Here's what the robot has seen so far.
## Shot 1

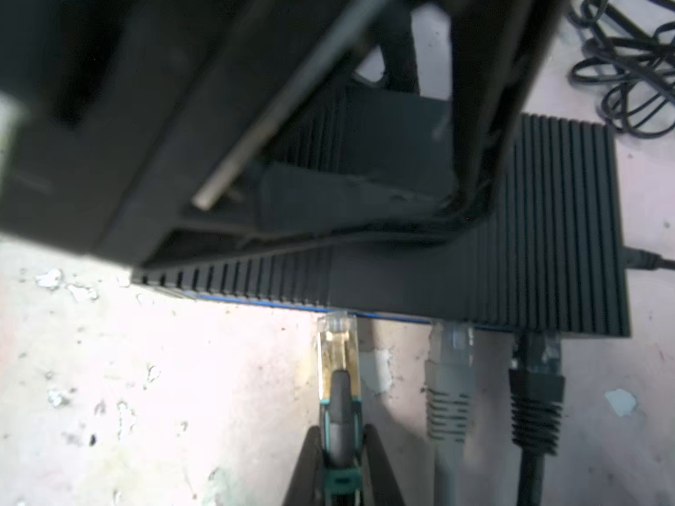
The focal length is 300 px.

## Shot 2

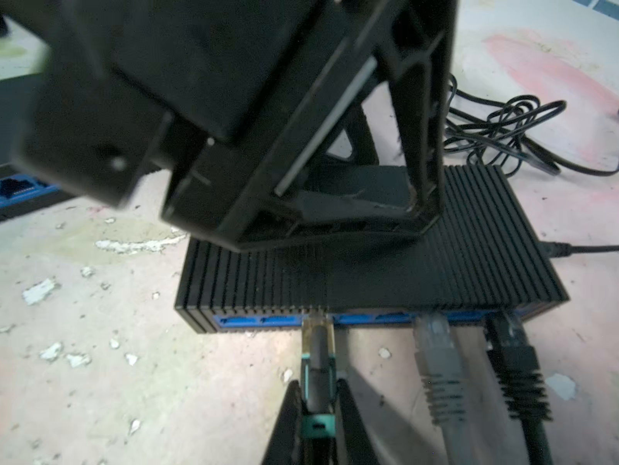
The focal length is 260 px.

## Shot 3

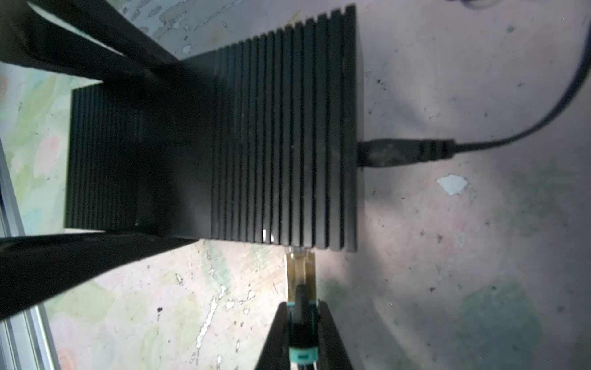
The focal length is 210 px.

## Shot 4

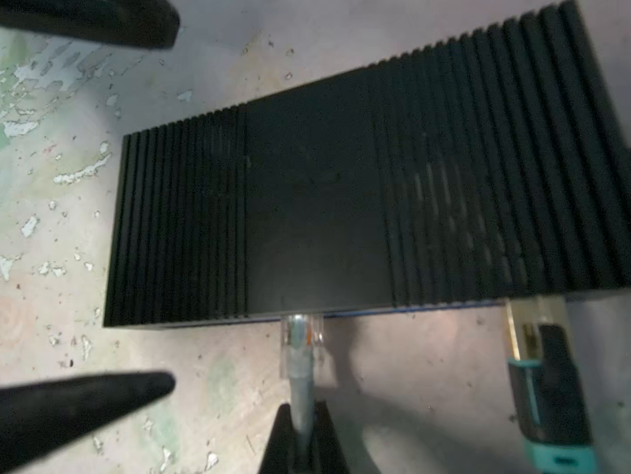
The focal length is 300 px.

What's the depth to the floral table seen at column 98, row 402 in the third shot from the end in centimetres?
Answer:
approximately 9.5 centimeters
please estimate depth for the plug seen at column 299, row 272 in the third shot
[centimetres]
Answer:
approximately 7.8 centimeters
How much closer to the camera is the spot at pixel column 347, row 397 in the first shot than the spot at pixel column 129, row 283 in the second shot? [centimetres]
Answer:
3.6 centimeters
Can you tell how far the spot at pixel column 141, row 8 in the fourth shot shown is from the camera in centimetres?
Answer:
approximately 8.1 centimeters
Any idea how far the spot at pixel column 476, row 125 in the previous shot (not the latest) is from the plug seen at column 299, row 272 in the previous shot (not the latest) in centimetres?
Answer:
approximately 10.6 centimeters
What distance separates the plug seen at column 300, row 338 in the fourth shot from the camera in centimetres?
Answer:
approximately 8.2 centimeters
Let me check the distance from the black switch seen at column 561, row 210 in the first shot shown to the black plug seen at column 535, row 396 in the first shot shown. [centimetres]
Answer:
approximately 5.4 centimeters
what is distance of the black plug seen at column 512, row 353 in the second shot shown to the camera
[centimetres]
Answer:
approximately 8.9 centimeters
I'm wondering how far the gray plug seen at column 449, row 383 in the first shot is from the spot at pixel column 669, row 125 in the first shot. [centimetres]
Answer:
approximately 15.7 centimeters
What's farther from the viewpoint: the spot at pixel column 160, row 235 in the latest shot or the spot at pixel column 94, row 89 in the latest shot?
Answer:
the spot at pixel column 94, row 89 in the latest shot
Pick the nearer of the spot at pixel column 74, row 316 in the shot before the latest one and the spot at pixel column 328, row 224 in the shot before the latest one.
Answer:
the spot at pixel column 328, row 224 in the shot before the latest one
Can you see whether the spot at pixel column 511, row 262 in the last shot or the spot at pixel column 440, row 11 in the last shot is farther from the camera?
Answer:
the spot at pixel column 440, row 11 in the last shot
